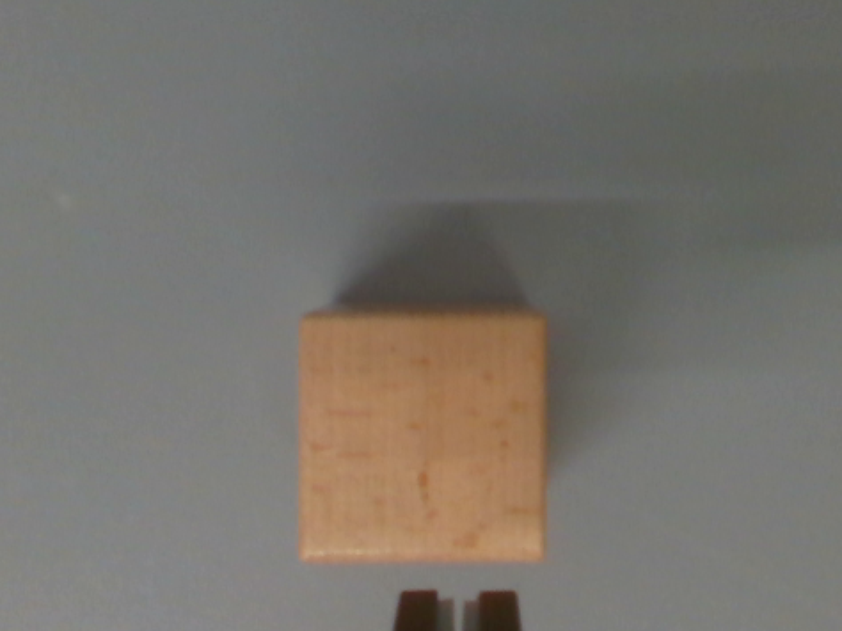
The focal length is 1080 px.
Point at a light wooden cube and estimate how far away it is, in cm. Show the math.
Location: (421, 400)
Opposite edges: (422, 311), (422, 560)
Size in pixels = 560 - 311 = 249 px
True size: about 4.4 cm
Distance from the camera = focal length * true size / size in pixels = 1080 * 4.4 / 249 = 19.1 cm
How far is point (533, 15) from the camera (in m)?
0.23
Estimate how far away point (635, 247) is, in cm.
23.4
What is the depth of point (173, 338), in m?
0.23
